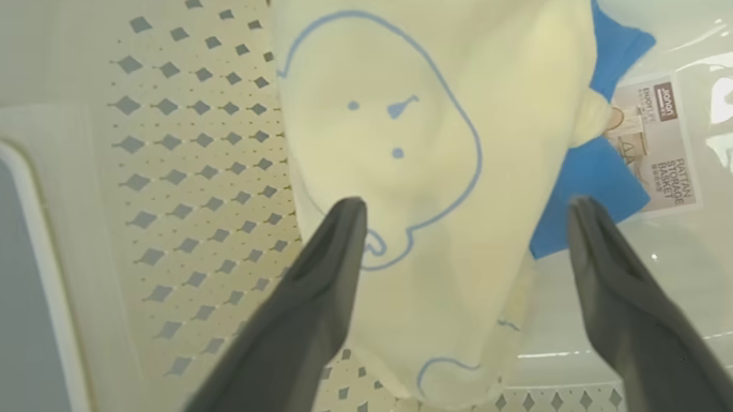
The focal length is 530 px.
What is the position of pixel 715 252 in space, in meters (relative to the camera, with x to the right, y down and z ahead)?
(0.148, 0.022, 0.205)

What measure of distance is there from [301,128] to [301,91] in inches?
0.42

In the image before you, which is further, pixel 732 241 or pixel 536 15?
pixel 732 241

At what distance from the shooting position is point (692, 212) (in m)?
0.206

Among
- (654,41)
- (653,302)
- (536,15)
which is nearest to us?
(653,302)

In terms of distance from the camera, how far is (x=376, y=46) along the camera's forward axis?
14.0 centimetres

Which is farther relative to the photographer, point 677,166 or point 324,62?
point 677,166

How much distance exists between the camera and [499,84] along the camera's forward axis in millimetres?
144

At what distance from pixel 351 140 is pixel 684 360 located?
10.4cm

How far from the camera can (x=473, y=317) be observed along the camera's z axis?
166 mm

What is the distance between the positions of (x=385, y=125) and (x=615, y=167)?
0.105 m

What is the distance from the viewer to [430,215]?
0.155 m

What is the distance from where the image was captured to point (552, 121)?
0.147 meters

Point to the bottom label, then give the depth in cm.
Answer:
(665, 142), 20.3 cm

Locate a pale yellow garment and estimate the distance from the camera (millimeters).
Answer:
(429, 41), 138 millimeters

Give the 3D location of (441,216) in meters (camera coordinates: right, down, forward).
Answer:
(0.022, 0.003, 0.155)

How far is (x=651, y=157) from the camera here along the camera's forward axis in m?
0.207

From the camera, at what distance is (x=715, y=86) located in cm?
19.1

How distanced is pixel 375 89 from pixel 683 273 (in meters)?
0.162
